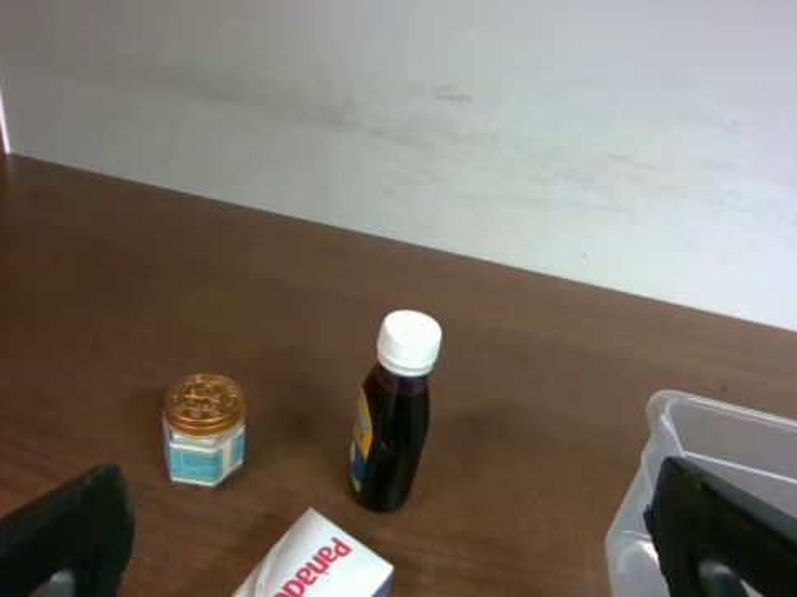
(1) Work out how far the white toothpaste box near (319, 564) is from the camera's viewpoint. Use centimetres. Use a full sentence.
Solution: The white toothpaste box near (319, 564) has a depth from the camera of 23 centimetres.
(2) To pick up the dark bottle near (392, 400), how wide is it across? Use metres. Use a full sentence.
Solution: The physical width of the dark bottle near (392, 400) comes out to 0.03 metres.
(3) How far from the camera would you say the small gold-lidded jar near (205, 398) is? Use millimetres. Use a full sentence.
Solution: Looking through the camera, the small gold-lidded jar near (205, 398) is about 279 millimetres away.
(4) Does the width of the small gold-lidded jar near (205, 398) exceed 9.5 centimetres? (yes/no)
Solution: no
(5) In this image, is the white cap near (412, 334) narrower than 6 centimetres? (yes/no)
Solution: yes
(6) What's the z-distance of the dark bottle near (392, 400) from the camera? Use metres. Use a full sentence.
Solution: The dark bottle near (392, 400) lies at roughly 0.26 metres from the camera.
